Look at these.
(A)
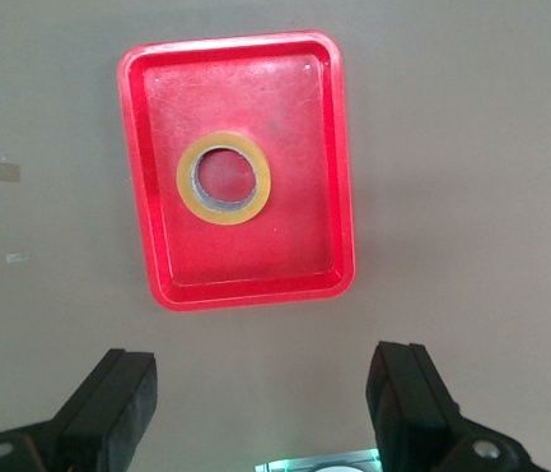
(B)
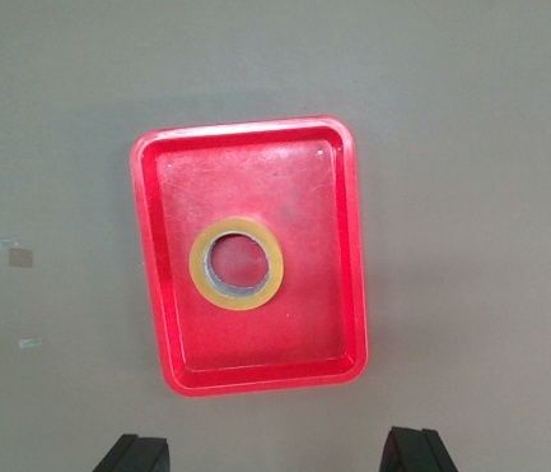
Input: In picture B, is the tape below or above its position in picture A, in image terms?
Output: below
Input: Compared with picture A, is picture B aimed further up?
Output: yes
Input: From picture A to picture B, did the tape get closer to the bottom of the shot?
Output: yes
